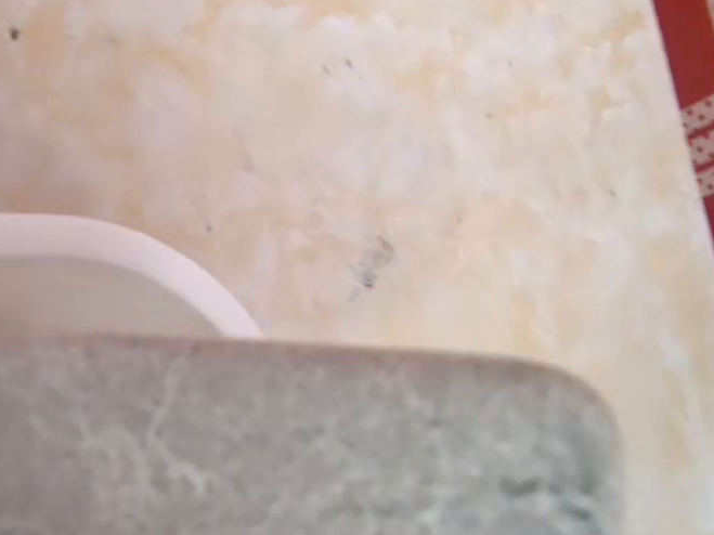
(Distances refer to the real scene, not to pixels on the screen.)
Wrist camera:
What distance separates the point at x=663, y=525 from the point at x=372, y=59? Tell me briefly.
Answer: About 22.3 cm, straight-line.
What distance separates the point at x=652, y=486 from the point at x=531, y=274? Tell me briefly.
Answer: About 10.5 cm, straight-line.
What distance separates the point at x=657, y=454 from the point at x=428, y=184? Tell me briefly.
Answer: About 15.6 cm, straight-line.
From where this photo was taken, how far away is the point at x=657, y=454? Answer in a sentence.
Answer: That's 34.4 cm.
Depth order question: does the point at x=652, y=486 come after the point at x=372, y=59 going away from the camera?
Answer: yes
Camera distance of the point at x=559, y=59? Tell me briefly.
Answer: About 35.9 cm.
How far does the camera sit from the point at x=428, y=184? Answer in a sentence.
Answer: It's roughly 29.7 cm from the lens.
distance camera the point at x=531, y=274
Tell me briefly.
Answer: Depth: 32.1 cm.
